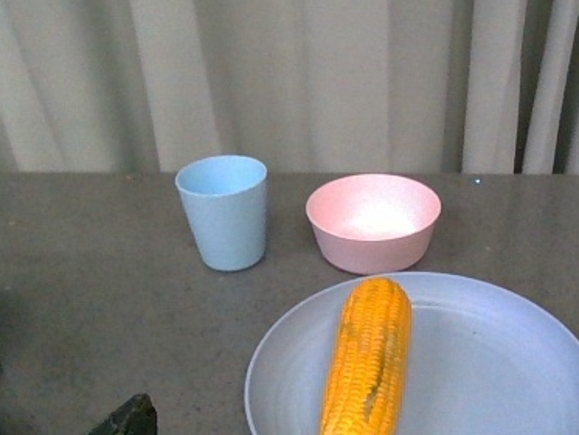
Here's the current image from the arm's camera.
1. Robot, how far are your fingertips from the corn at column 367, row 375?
Around 0.272 metres to the corn at column 367, row 375.
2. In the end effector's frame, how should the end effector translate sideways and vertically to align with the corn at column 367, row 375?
The sideways and vertical offset from the gripper's axis to the corn at column 367, row 375 is 0.004 metres left and 0.170 metres down.
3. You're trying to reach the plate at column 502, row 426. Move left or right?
Right for the plate at column 502, row 426.
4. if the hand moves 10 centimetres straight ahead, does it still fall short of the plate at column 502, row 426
Yes
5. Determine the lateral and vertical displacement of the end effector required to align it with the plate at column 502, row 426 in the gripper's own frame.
Move the gripper 0.082 metres right and 0.213 metres down.
